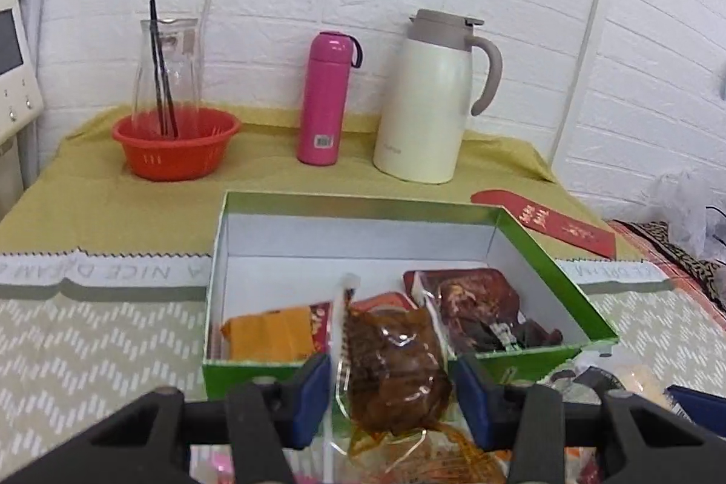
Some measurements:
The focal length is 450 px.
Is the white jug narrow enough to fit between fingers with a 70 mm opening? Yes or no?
No
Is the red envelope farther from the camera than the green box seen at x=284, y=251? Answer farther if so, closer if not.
Farther
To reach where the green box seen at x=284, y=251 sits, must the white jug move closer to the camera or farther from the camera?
Closer
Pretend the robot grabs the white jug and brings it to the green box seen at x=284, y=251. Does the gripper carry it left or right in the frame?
Left
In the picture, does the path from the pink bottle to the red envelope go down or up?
Down
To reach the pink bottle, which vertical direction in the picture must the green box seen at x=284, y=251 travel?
Up
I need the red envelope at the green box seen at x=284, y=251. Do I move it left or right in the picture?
Left
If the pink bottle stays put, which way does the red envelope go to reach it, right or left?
Left
